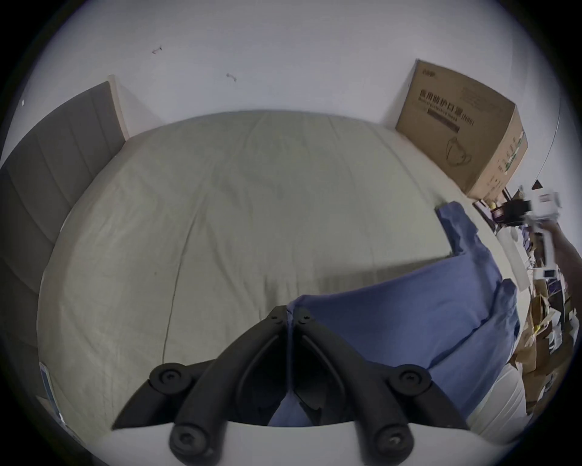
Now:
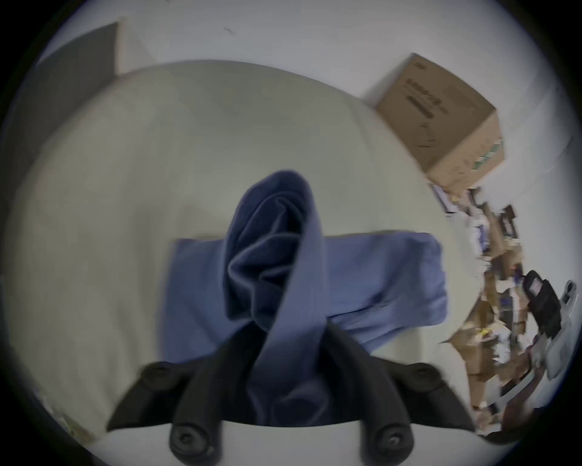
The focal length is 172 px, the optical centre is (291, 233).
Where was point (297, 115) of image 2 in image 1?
[347, 180]
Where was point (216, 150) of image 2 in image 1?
[287, 266]
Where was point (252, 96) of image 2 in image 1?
[292, 164]
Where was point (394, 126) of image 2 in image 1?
[423, 147]
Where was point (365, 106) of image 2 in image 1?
[389, 131]
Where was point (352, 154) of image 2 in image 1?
[412, 214]
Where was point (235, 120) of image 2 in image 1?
[291, 209]
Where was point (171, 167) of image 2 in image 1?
[242, 303]
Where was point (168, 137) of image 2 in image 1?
[219, 252]
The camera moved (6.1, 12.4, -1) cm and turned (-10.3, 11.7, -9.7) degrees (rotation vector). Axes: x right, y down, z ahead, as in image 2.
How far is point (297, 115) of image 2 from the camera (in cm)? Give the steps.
Same point in image 1: (347, 180)
Lens distortion: too large to triangulate
Depth by eye ≈ 35.4 cm
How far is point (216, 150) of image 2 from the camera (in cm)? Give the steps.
Same point in image 1: (287, 266)
Lens distortion: too large to triangulate
Depth by eye ≈ 22.6 cm
